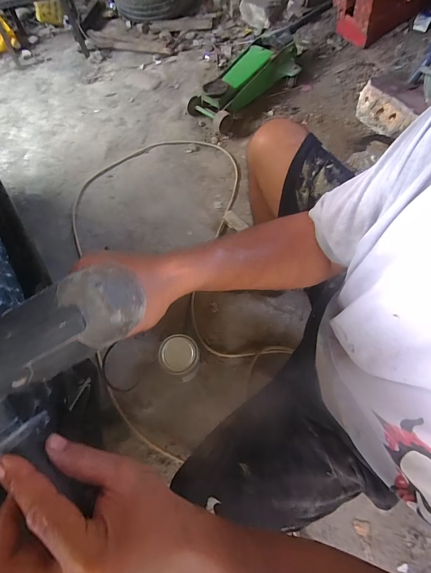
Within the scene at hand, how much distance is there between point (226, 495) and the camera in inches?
18.24

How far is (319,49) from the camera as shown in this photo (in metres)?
1.319

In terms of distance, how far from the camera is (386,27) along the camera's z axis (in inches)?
47.03

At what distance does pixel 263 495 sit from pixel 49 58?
210.5 cm

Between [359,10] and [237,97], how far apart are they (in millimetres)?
607

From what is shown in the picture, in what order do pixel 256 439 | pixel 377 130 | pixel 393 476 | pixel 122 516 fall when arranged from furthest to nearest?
pixel 377 130
pixel 256 439
pixel 393 476
pixel 122 516

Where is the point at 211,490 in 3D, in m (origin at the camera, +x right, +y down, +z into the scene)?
(-0.008, 0.324, 0.470)

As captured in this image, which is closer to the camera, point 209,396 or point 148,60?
point 209,396

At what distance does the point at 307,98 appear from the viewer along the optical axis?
126.6cm

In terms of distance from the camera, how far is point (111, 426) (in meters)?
0.772

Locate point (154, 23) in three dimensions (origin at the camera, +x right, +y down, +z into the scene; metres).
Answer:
(-0.358, -1.544, 1.541)

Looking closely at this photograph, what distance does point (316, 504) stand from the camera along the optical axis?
0.448 m

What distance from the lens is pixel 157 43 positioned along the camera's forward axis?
4.818 feet

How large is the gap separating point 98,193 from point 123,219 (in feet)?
0.604

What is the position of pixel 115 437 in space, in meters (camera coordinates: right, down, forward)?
(-0.266, 0.397, 0.764)

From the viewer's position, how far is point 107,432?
76.5cm

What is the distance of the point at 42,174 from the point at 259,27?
138.3 cm

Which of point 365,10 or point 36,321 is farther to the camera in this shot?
point 365,10

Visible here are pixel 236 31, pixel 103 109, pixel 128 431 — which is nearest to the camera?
pixel 128 431

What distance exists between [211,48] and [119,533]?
6.364 ft

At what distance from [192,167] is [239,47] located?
2.816ft

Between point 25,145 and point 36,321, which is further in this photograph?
point 25,145

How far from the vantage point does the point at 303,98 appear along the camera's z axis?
49.82 inches
